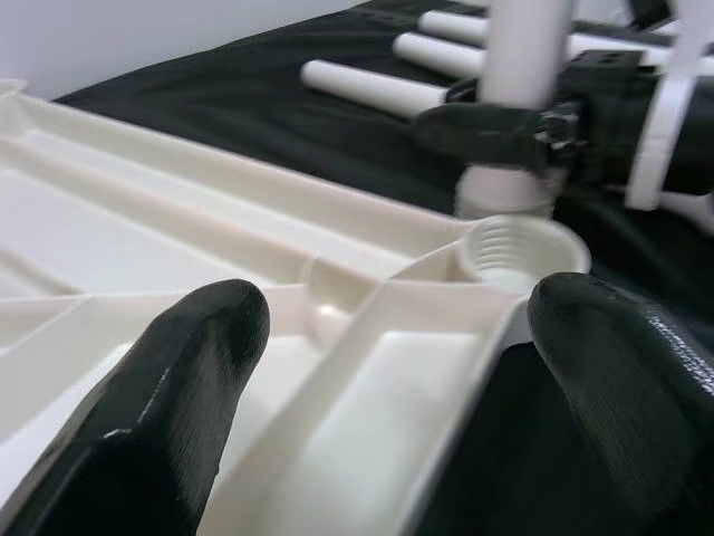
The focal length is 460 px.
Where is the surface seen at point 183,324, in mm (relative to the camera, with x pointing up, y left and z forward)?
(-9, 29, 74)

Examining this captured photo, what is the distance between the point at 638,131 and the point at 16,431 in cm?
25.1

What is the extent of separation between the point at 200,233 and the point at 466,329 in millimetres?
147

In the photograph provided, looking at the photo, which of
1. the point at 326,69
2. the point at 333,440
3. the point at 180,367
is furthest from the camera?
the point at 326,69

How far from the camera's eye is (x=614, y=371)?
7.3 cm

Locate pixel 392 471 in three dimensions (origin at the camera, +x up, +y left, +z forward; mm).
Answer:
(-64, -11, 141)

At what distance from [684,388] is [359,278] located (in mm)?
137

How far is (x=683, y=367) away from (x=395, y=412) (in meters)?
0.108

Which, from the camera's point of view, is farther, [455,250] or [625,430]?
[455,250]

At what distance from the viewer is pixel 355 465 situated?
0.147 metres

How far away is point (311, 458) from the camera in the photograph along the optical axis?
0.152 m

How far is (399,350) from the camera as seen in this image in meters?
0.173

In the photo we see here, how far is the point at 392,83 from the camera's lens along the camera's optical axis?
1.102 feet

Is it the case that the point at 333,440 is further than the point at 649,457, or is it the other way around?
the point at 333,440

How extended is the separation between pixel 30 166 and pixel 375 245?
27.1 cm

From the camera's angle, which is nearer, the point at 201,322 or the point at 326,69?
the point at 201,322

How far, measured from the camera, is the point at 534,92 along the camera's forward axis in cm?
18.2

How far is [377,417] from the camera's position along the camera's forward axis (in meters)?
0.158

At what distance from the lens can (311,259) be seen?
0.656ft

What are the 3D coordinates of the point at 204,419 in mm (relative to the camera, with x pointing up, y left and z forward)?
(-23, 24, 70)

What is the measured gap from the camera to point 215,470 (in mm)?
78

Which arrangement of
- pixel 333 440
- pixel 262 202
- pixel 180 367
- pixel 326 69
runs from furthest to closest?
pixel 326 69 → pixel 262 202 → pixel 333 440 → pixel 180 367

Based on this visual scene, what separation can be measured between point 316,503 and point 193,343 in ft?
0.310
